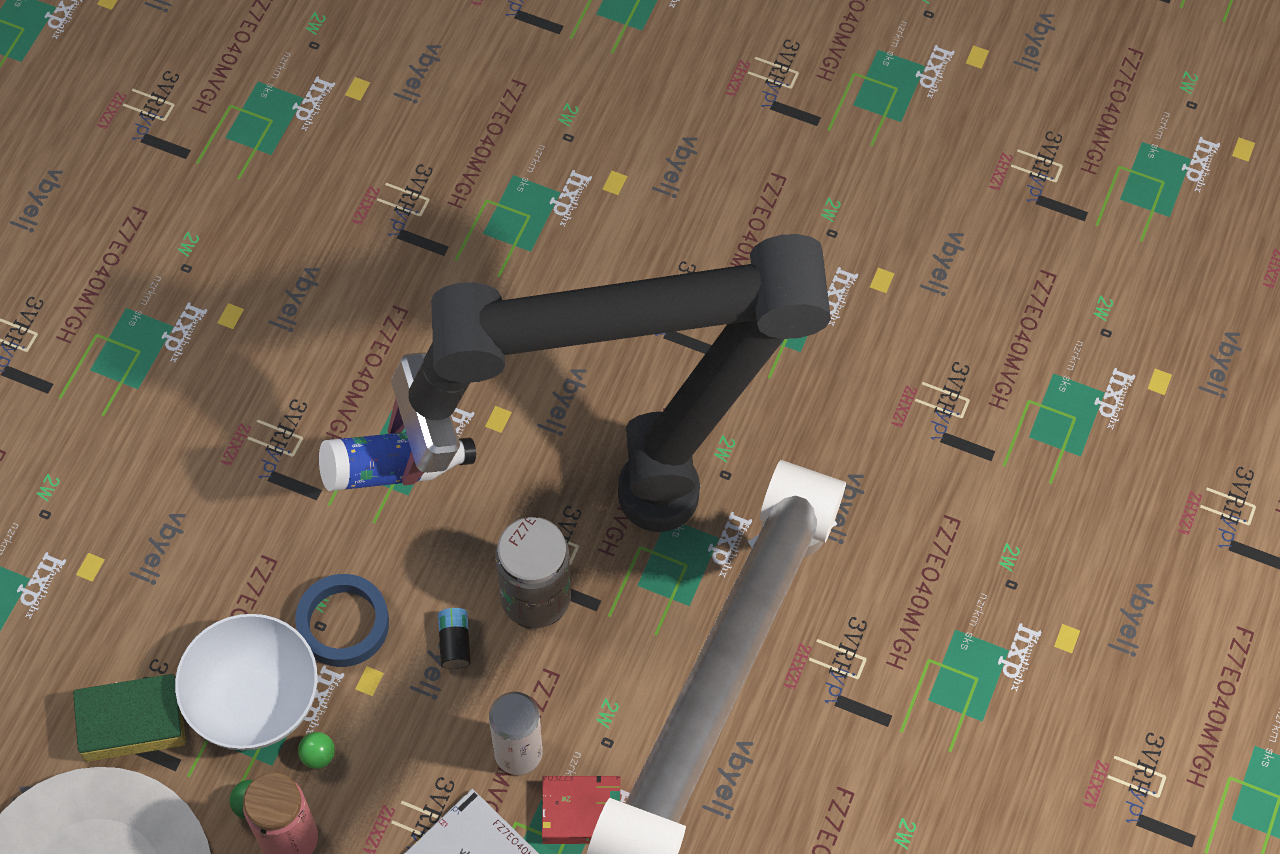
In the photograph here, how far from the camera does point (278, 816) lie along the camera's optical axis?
2402 millimetres

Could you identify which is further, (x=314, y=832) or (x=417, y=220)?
(x=417, y=220)

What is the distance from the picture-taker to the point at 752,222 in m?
2.879

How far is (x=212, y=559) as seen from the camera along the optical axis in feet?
8.800

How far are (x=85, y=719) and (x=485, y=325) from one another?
653mm

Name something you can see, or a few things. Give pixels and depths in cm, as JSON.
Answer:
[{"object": "battery", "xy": [454, 638], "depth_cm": 261.0}, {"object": "can", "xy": [516, 733], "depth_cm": 245.8}]

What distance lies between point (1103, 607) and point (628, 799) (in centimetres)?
84.8

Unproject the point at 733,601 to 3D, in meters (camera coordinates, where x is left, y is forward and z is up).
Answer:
(-0.087, 2.197, -0.163)

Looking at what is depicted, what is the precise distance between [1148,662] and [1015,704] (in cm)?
16.1

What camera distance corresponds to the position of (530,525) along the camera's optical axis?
2.545m

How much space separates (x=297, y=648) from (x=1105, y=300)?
1.048 meters

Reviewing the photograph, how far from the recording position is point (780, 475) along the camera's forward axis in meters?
2.314

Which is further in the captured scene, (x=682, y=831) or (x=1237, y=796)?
(x=1237, y=796)

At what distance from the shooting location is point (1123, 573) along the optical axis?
2687 mm

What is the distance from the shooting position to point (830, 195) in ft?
9.504

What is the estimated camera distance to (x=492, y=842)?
2.532 metres

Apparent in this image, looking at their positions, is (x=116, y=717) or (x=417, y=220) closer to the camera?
(x=116, y=717)

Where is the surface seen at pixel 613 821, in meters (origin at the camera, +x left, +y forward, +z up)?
(0.022, 1.977, -0.332)
